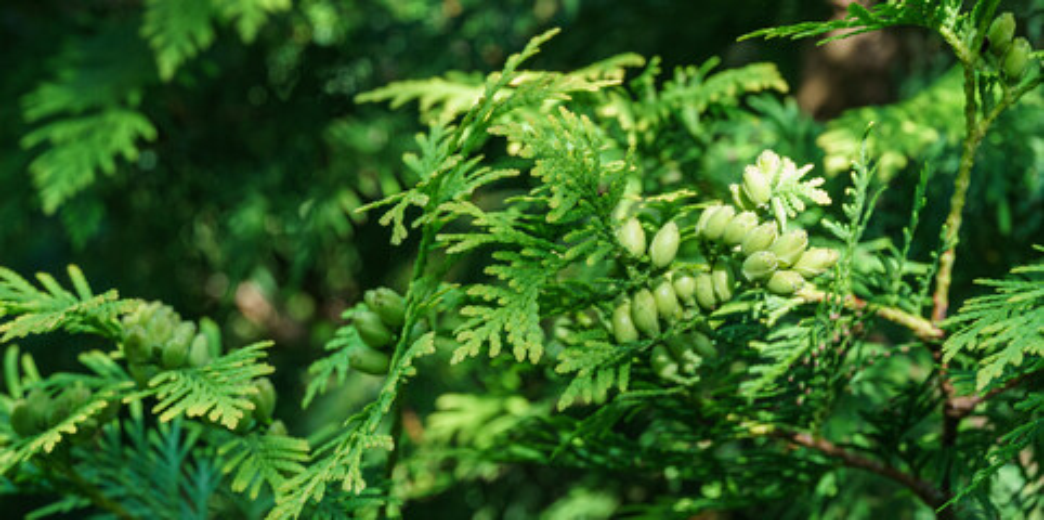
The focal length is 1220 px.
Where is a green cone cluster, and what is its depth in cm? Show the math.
Location: (759, 254)
Opposite edges: (696, 235), (830, 265)
Size in pixels = √((830 − 696)² + (265 − 235)²) = 137 px
True size ≈ 3.6 cm
Depth = focal length × true size / size in pixels = 1220 × 3.6 / 137 = 32.1 cm
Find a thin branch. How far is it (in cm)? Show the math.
Location: (871, 466)
Opposite edges: (776, 432), (945, 499)
Size in pixels = √((945 − 776)² + (499 − 432)²) = 182 px
True size ≈ 5.5 cm
Depth = focal length × true size / size in pixels = 1220 × 5.5 / 182 = 36.9 cm
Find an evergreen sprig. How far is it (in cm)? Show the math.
Location: (211, 386)
Opposite edges: (154, 406), (273, 369)
Size in pixels = √((273 − 154)² + (406 − 369)²) = 125 px
True size ≈ 3.5 cm
Depth = focal length × true size / size in pixels = 1220 × 3.5 / 125 = 34.2 cm
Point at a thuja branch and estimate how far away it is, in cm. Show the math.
Location: (882, 313)
Opposite edges: (800, 291), (943, 332)
Size in pixels = √((943 − 800)² + (332 − 291)²) = 149 px
True size ≈ 4.2 cm
Depth = focal length × true size / size in pixels = 1220 × 4.2 / 149 = 34.4 cm
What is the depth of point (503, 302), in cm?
32.1
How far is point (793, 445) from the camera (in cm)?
37.5
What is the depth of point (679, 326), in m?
0.33
